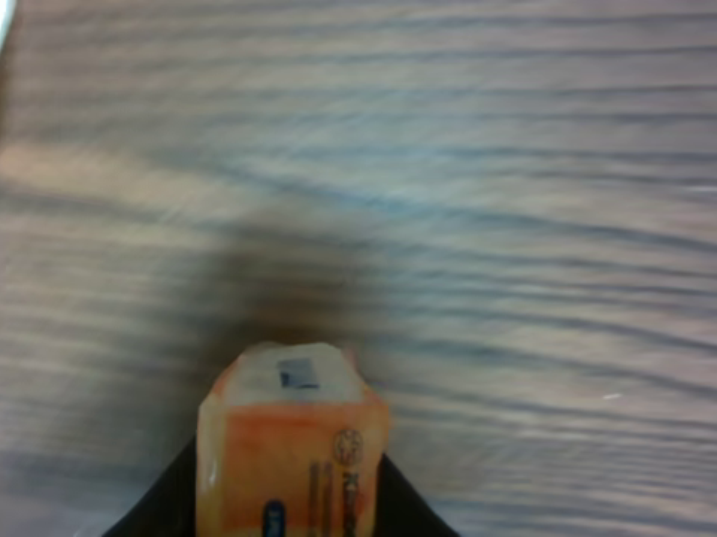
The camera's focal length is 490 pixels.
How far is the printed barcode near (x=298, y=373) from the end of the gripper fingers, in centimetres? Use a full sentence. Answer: The Euclidean distance from the gripper fingertips to the printed barcode near (x=298, y=373) is 2.2 centimetres.
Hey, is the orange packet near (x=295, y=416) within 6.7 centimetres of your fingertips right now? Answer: Yes
